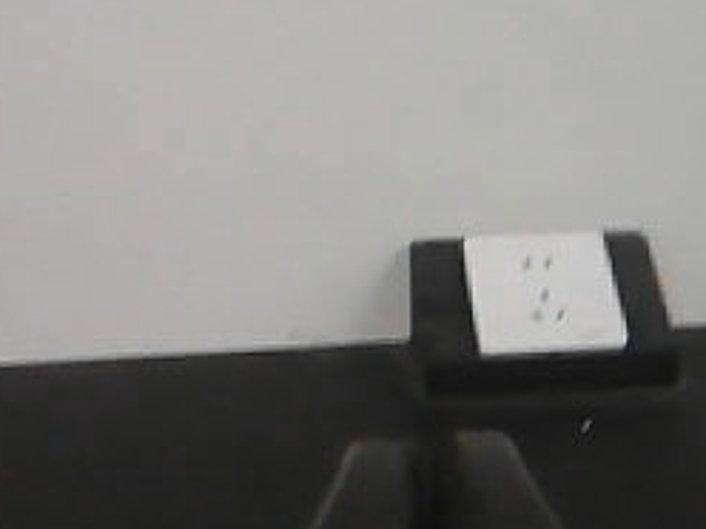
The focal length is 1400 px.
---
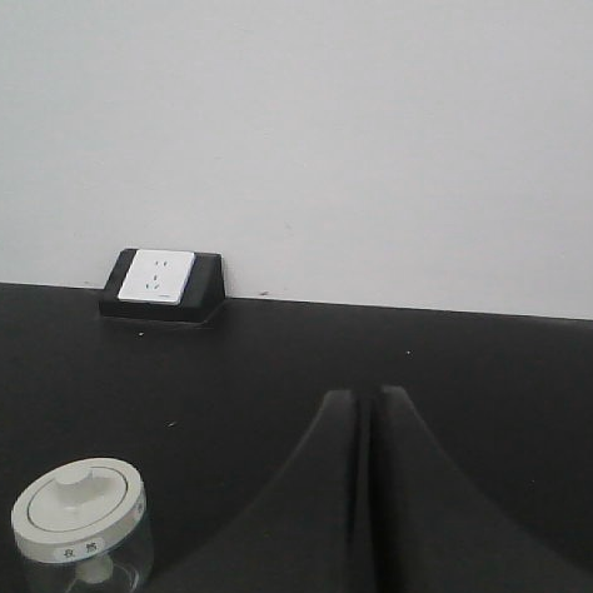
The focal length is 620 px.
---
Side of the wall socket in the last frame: left.
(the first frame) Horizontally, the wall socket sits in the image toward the right.
